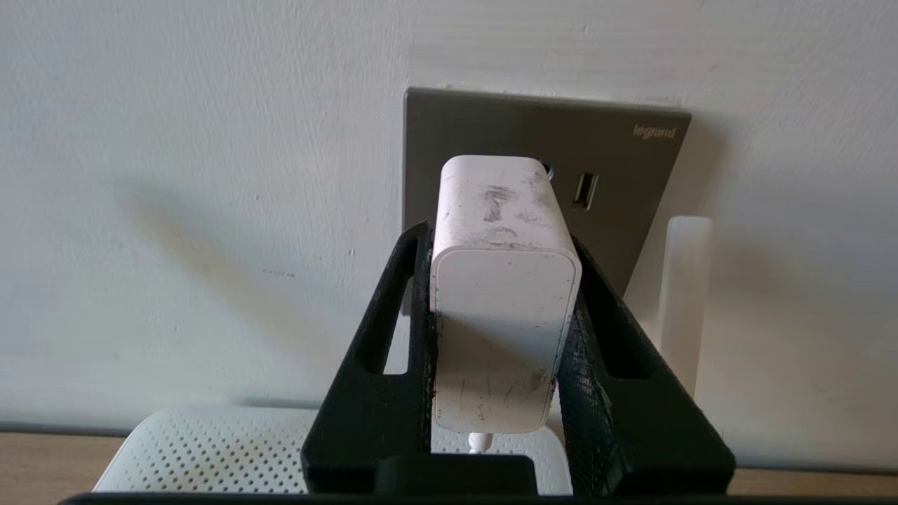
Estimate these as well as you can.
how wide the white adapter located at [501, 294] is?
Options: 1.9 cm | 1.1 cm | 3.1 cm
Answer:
3.1 cm
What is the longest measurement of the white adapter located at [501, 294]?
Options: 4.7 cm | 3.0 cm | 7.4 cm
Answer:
7.4 cm
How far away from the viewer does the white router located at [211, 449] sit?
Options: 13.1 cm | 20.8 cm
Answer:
20.8 cm
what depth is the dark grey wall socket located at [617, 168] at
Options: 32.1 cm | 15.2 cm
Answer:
15.2 cm
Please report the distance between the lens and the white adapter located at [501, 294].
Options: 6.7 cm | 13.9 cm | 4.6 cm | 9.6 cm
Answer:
9.6 cm
